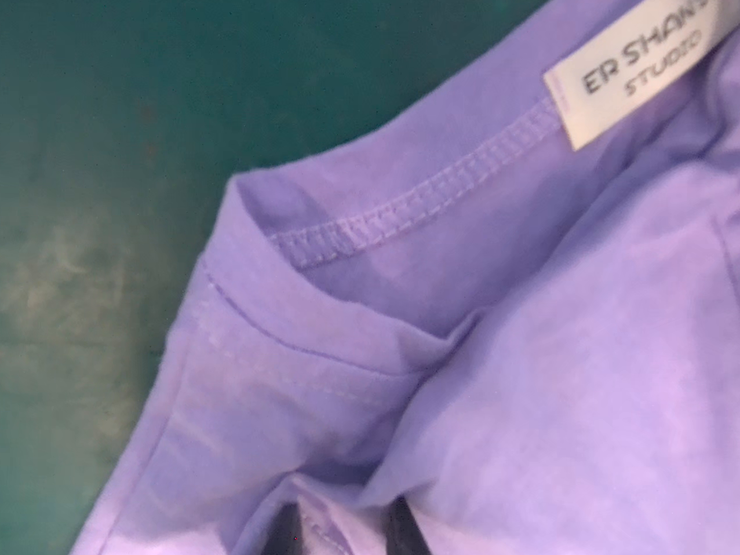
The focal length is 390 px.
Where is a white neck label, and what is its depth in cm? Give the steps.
Position in the image: (640, 60)
Opposite edges: (639, 2), (691, 67)
Size in pixels = √((691 − 639)² + (67 − 2)²) = 83 px
Physical size ≈ 1.6 cm
Distance from the camera = focal length × physical size ÷ size in pixels = 390 × 1.6 ÷ 83 = 7.5 cm
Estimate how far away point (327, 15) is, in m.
0.069
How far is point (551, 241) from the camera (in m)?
0.081
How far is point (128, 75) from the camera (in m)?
0.066
